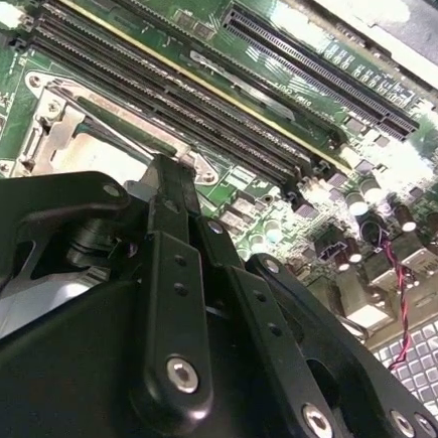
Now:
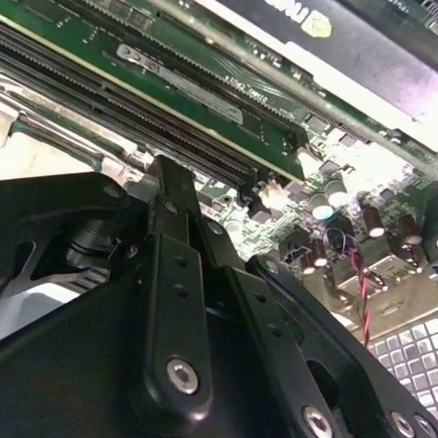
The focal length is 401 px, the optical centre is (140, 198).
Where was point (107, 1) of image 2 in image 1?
[176, 16]
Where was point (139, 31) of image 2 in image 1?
[202, 42]
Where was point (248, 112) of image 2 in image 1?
[296, 112]
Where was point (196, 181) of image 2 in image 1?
[241, 181]
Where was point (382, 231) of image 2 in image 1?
[413, 225]
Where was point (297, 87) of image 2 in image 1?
[378, 62]
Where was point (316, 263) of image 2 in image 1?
[351, 259]
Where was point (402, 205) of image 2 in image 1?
[430, 203]
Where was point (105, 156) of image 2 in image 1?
hidden
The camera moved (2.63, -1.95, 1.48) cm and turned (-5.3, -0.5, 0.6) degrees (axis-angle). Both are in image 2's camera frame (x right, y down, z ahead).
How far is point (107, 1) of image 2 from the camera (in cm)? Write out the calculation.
Same point in image 1: (176, 16)
Lens distortion: small
With the camera's turn undone = (176, 16) rotated by (5.3, 0.5, -0.6) degrees = (179, -31)
Shift in x = 179 - 107 = 72 px
Pixels from centre = 179 - 140 = 39 px
Depth = (focal length * move right - pixels from centre * move ahead) / shift = (401 * 2.63 - 39 * 1.48) / 72 = (1054.63 - 57.72) / 72 = 996.91 / 72 = 13.8 cm
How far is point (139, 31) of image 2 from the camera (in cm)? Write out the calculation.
Same point in image 1: (202, 42)
Lens distortion: small
With the camera's turn undone = (202, 42) rotated by (5.3, 0.5, -0.6) degrees = (206, -3)
Shift in x = 206 - 139 = 67 px
Pixels from centre = 206 - 140 = 66 px
Depth = (focal length * move right - pixels from centre * move ahead) / shift = (401 * 2.63 - 66 * 1.48) / 67 = (1054.63 - 97.68) / 67 = 956.95 / 67 = 14.3 cm
